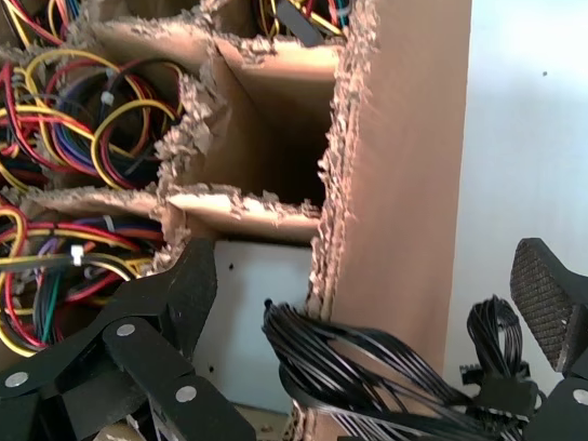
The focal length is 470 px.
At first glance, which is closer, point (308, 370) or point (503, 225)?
point (308, 370)

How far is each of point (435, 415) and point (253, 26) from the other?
9.64 inches

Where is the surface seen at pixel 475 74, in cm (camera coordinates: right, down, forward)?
(17.9, -14.5, 45.1)

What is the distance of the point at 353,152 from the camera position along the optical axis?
201 mm

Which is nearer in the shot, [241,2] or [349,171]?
[349,171]

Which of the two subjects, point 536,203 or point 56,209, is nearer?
point 56,209

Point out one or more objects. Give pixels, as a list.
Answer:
- power supply (253,311)

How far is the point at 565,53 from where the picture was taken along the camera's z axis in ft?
1.460

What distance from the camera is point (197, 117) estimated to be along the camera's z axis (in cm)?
26.0

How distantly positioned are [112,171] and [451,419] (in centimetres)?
20.2

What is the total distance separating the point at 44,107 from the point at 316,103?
0.497ft

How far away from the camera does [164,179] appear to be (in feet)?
0.804

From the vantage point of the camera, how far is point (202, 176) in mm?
270

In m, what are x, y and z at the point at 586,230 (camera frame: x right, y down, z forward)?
(0.270, 0.009, 0.409)

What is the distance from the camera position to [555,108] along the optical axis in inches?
17.16

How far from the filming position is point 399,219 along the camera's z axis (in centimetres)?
22.8

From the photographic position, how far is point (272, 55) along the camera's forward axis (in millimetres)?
261

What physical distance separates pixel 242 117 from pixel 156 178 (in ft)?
0.232
